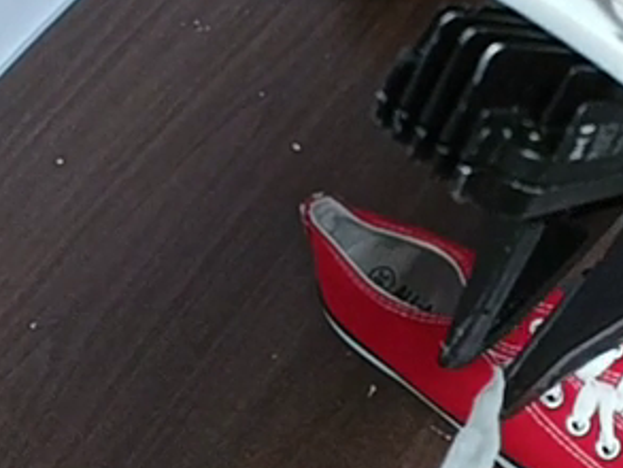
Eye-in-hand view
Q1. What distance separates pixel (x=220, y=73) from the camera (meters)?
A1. Its depth is about 0.483 m.

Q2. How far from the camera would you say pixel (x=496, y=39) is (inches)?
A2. Maybe 4.0 in.

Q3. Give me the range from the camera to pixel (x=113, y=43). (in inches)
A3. Estimated at 21.0 in.

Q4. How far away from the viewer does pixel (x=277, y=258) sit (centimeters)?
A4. Pixel (x=277, y=258) sits about 40.1 cm away.

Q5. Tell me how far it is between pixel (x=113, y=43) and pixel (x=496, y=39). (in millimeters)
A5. I get 484 mm.

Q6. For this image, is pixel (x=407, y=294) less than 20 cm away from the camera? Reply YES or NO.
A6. NO

